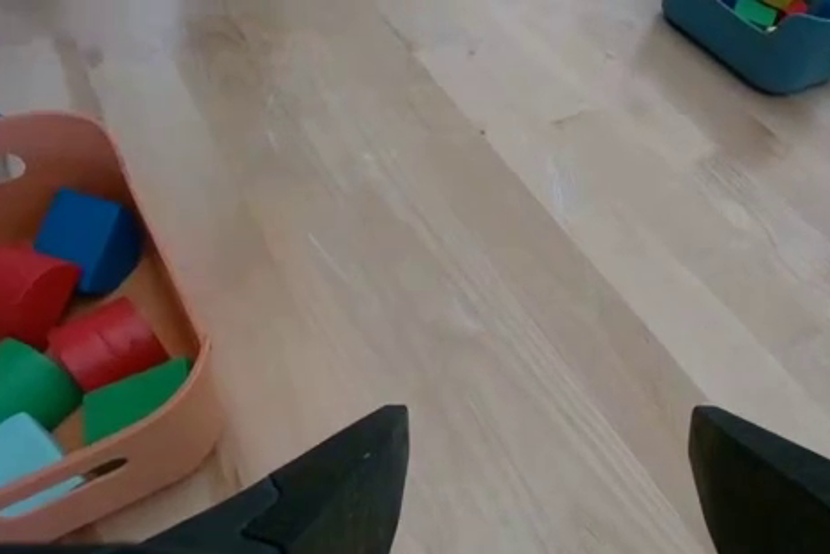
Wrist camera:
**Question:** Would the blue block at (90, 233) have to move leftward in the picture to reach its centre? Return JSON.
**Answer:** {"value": "no"}

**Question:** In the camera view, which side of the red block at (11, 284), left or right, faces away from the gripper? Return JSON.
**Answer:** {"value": "left"}

